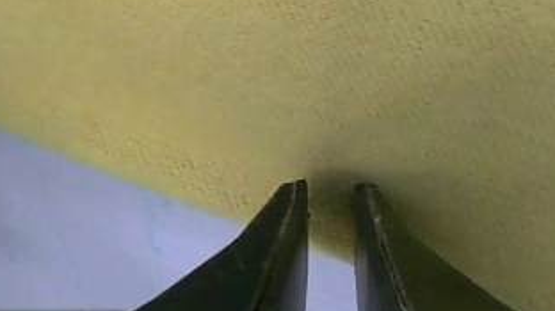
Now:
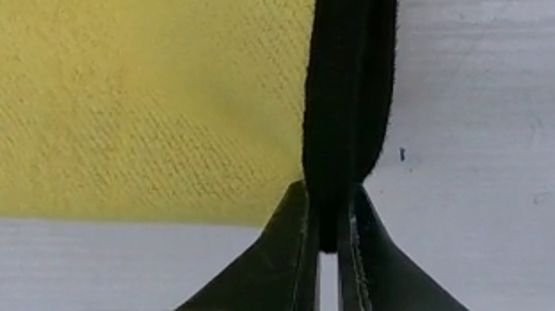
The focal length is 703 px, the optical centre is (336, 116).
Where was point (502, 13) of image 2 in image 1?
out of view
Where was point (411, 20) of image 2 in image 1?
out of view
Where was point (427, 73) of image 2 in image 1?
out of view
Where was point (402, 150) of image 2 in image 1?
out of view
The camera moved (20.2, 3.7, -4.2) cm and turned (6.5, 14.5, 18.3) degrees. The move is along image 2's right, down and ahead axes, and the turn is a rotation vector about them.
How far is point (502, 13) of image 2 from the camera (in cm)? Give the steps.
Same point in image 1: out of view, so can't triangulate
Depth ≈ 18.0 cm
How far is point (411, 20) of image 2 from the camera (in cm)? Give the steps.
Same point in image 1: out of view, so can't triangulate
Depth ≈ 18.1 cm
